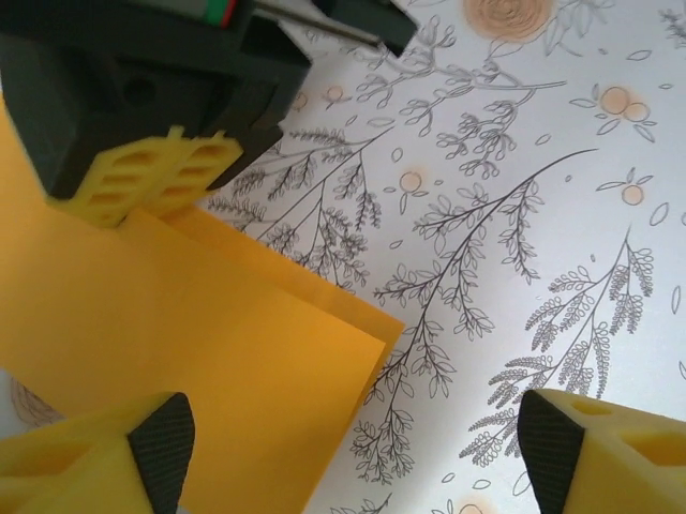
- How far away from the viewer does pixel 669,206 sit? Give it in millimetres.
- I'd say 166 mm.
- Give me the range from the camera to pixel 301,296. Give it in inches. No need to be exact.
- About 6 in.
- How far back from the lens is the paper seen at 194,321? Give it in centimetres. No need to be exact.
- 14 cm.
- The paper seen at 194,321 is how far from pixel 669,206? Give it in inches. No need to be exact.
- My estimate is 7 in.
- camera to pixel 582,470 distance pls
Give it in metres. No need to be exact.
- 0.07 m or so.
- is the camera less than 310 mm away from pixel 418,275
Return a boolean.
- True
